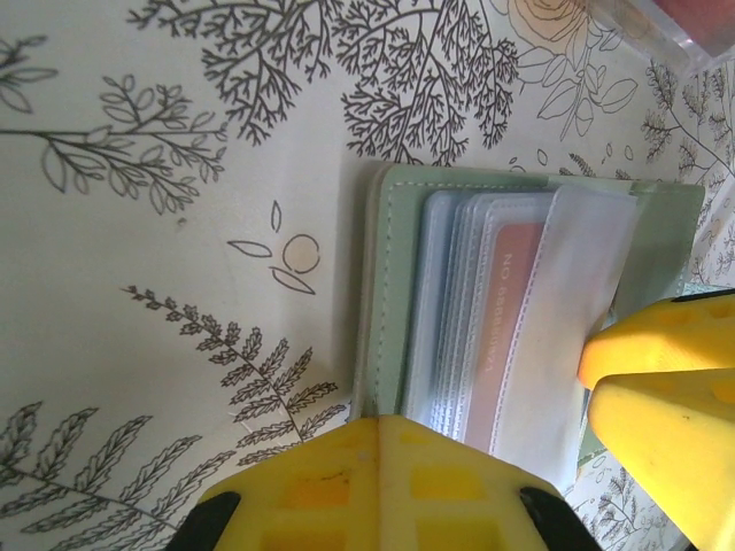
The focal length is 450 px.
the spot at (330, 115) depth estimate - 7.7 cm
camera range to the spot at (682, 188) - 15.9 cm
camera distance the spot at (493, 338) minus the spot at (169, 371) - 3.0 cm
